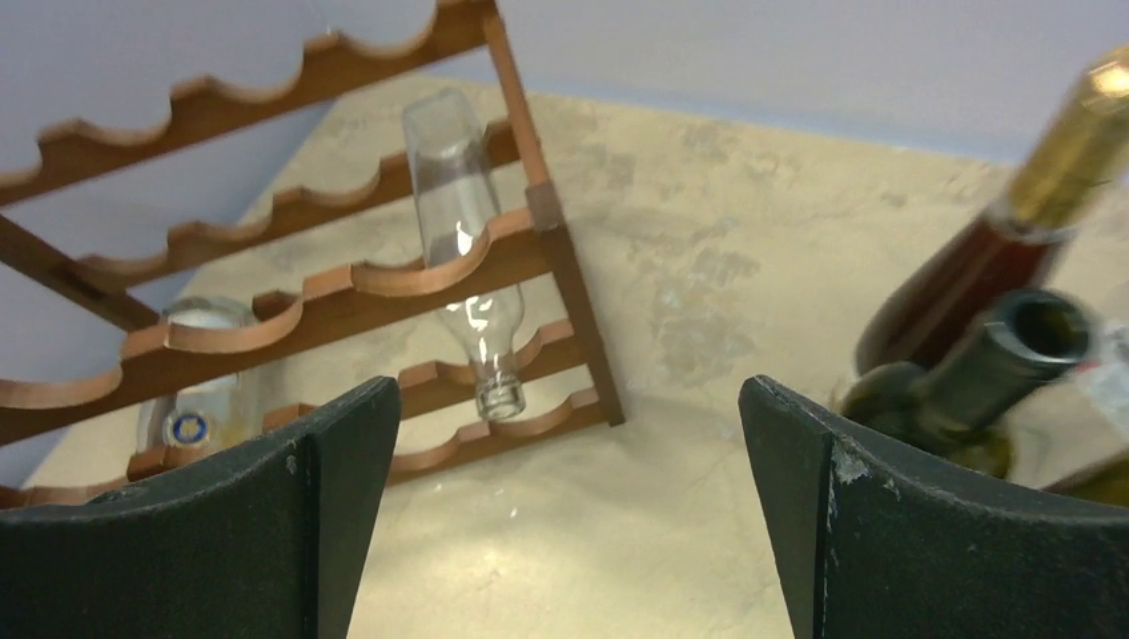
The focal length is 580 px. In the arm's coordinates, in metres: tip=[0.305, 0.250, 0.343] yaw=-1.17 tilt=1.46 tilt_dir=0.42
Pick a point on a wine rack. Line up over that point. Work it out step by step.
Wine rack: at (362, 296)
Where the gripper would land: (659, 586)
Error right in the picture ≈ -0.117 m
Error up in the picture ≈ 0.095 m
Picture right, in the arm's axes = (cos(yaw), sin(yaw)) = (cos(-1.17), sin(-1.17)) = (0.390, -0.921)
Picture up, in the arm's axes = (-sin(yaw), cos(yaw)) = (0.921, 0.390)
Move = error right × picture right + error up × picture up = -0.117 × (0.390, -0.921) + 0.095 × (0.921, 0.390) = (0.042, 0.145) m
Target = tip + move = (0.305, 0.250) + (0.042, 0.145) = (0.347, 0.395) m
Length of the move = √(0.042² + 0.145²) = 0.151 m
Lined up before moving (within 0.02 m)? 0.151 ≥ 0.02, so no
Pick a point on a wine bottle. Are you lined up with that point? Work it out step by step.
Wine bottle: at (1001, 253)
Where the gripper would land: (659, 586)
Error right in the picture ≈ 0.170 m
Error up in the picture ≈ 0.091 m
Picture right, in the arm's axes = (cos(yaw), sin(yaw)) = (cos(-1.17), sin(-1.17)) = (0.390, -0.921)
Picture up, in the arm's axes = (-sin(yaw), cos(yaw)) = (0.921, 0.390)
Move = error right × picture right + error up × picture up = 0.170 × (0.390, -0.921) + 0.091 × (0.921, 0.390) = (0.150, -0.121) m
Target = tip + move = (0.305, 0.250) + (0.150, -0.121) = (0.455, 0.129) m
Length of the move = √(0.150² + (-0.121)²) = 0.193 m
Lined up (within 0.02 m)? 0.193 ≥ 0.02, so no
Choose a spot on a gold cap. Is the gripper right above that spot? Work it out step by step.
Gold cap: at (1080, 156)
Where the gripper would land: (659, 586)
Error right in the picture ≈ 0.172 m
Error up in the picture ≈ 0.089 m
Picture right, in the arm's axes = (cos(yaw), sin(yaw)) = (cos(-1.17), sin(-1.17)) = (0.390, -0.921)
Picture up, in the arm's axes = (-sin(yaw), cos(yaw)) = (0.921, 0.390)
Move = error right × picture right + error up × picture up = 0.172 × (0.390, -0.921) + 0.089 × (0.921, 0.390) = (0.149, -0.124) m
Target = tip + move = (0.305, 0.250) + (0.149, -0.124) = (0.454, 0.126) m
Length of the move = √(0.149² + (-0.124)²) = 0.194 m
Lined up (within 0.02 m)? 0.194 ≥ 0.02, so no
